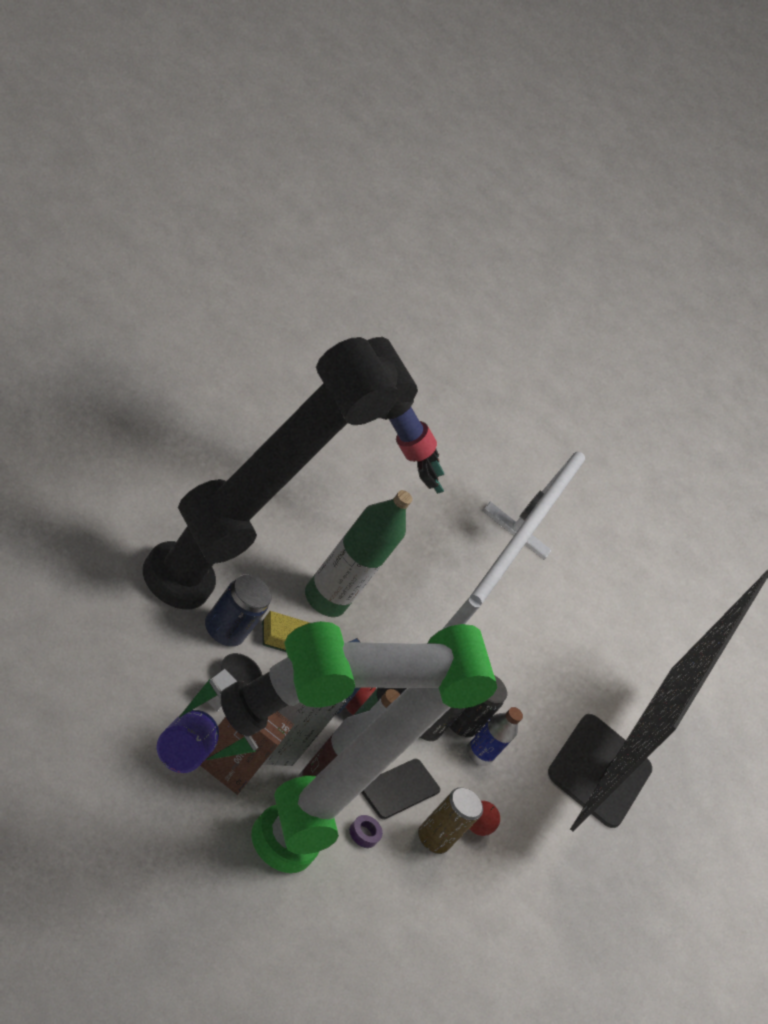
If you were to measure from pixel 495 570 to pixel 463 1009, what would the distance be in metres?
0.81

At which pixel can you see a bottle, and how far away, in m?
(358, 556), 4.301 m

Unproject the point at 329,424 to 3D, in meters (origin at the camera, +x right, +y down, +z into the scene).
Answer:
(-0.092, -0.147, 3.999)

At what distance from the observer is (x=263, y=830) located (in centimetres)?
397.0

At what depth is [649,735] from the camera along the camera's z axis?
165.68 inches

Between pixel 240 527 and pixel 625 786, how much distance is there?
0.95 metres

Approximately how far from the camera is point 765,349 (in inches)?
225.26

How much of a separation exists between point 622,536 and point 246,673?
110.3cm

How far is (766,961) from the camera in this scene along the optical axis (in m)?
4.41

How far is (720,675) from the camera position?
4.87 m

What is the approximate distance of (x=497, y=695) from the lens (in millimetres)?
4327

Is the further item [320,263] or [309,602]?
[320,263]

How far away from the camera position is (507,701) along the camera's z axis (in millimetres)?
4508

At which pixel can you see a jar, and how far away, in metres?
[188,741], 3.634 metres

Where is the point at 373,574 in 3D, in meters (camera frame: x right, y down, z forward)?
(-0.019, 0.114, 4.349)

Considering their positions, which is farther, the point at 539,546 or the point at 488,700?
the point at 539,546

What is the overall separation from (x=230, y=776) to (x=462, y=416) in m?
1.24

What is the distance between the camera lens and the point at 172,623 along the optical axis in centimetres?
421.3

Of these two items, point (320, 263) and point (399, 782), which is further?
point (320, 263)
